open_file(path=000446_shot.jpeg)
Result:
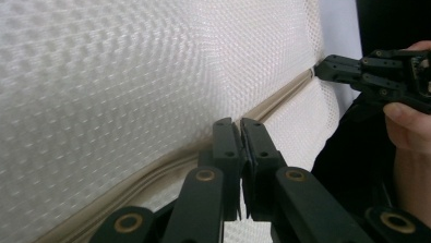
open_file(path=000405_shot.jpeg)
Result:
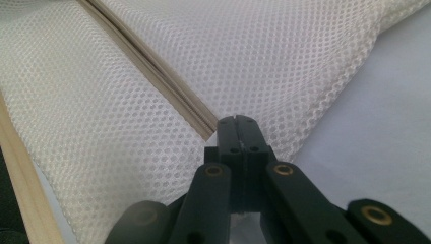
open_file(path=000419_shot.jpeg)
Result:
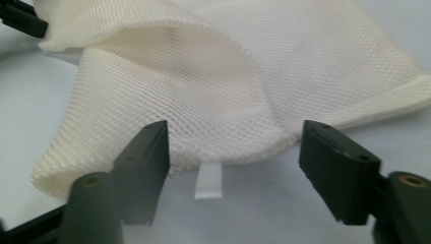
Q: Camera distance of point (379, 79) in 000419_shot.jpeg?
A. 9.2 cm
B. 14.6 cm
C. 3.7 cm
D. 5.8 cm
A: B. 14.6 cm
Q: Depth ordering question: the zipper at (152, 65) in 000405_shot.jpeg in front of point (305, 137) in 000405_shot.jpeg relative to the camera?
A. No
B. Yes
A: A. No
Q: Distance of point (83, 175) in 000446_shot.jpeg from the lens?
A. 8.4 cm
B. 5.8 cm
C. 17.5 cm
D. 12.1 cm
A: A. 8.4 cm
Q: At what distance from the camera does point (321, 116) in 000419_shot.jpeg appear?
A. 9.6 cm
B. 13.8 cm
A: B. 13.8 cm
